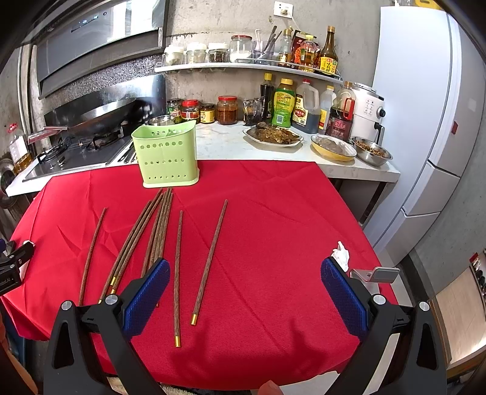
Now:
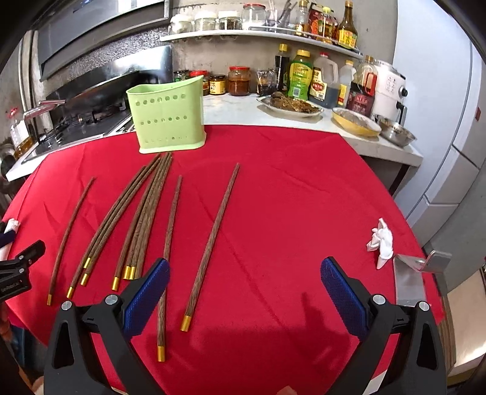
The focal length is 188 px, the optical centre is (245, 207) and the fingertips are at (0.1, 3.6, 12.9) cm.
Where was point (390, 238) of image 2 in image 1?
[345, 257]
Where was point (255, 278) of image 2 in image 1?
[244, 294]
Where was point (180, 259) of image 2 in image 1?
[186, 279]
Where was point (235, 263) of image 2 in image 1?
[227, 282]
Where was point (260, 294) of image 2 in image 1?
[248, 306]
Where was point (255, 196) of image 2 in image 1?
[240, 228]
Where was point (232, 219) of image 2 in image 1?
[223, 247]
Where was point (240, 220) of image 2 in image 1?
[229, 248]
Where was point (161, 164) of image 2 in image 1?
[164, 199]
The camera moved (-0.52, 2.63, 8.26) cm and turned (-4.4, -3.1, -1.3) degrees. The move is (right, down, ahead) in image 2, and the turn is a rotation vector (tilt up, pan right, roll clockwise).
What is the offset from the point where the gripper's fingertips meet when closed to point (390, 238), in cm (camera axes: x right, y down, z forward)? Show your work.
Match in image 1: (345, 257)
Lens distortion: too large to triangulate
Depth by eye: about 18.1 cm
Right of the camera: about 18.2 cm
Down from the camera: about 3.9 cm
Offset = (right, down, depth) - fingertips = (18.2, 3.9, 18.1) - (0.1, 3.6, 12.9) = (18.1, 0.3, 5.2) cm
Is that point where the fingertips would close? no
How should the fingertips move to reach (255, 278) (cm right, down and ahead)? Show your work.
Match in image 1: (244, 294)
Lens distortion: small
Without the rotation = (244, 294) rotated by (4.4, 3.1, 1.3) degrees = (252, 277)
Disparity in x = 252 - 255 = -3 px, too small to triangulate
Depth by eye: about 17.9 cm
Right of the camera: about 1.0 cm
Down from the camera: about 7.1 cm
Offset = (right, down, depth) - fingertips = (1.0, 7.1, 17.9) - (0.1, 3.6, 12.9) = (0.9, 3.5, 5.0) cm
Is that point where the fingertips would close? no
